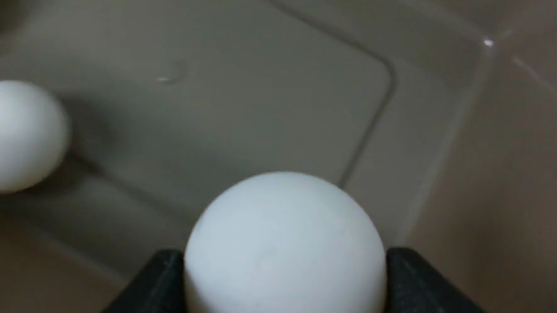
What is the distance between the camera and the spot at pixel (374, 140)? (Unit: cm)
Close to 23.9 centimeters.
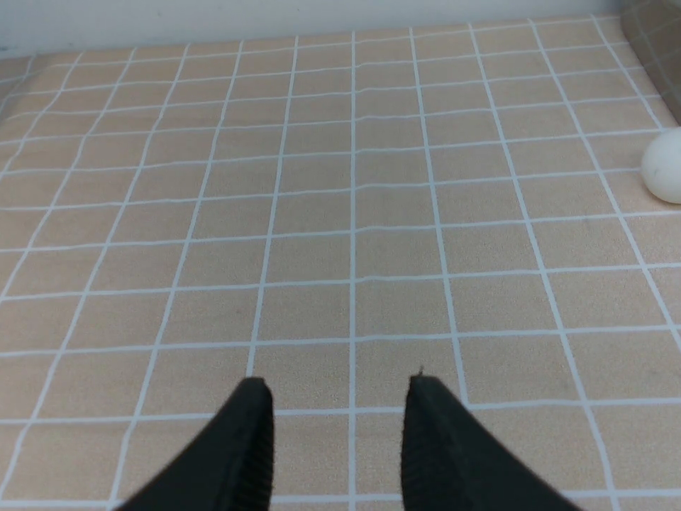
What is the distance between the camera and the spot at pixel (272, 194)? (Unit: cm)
Close to 39.2 centimeters.
